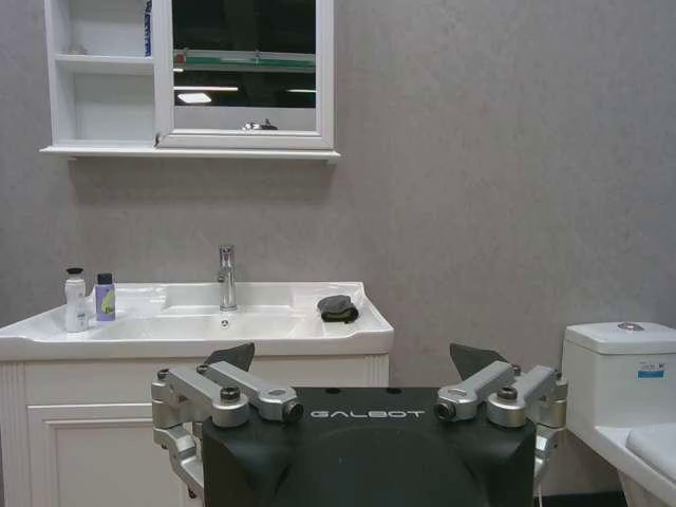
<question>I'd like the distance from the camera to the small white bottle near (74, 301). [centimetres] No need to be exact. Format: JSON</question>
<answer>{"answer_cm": 92}</answer>
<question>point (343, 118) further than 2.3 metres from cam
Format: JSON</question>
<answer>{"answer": false}</answer>
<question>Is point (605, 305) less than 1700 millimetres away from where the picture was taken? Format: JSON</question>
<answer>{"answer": true}</answer>
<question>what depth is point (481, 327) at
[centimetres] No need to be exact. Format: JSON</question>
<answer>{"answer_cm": 132}</answer>
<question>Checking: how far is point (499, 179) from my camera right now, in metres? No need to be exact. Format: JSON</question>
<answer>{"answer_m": 1.28}</answer>
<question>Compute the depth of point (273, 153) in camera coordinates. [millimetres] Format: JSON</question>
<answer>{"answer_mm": 1110}</answer>
